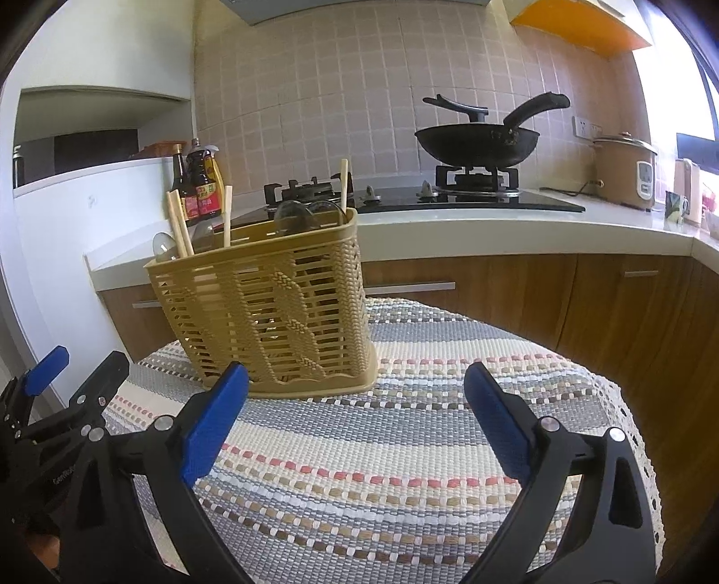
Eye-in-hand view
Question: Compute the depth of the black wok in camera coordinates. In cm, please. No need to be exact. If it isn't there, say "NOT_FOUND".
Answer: Approx. 45 centimeters

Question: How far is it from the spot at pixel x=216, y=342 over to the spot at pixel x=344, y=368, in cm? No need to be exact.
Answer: Approx. 11 centimeters

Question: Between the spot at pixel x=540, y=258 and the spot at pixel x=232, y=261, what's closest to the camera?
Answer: The spot at pixel x=232, y=261

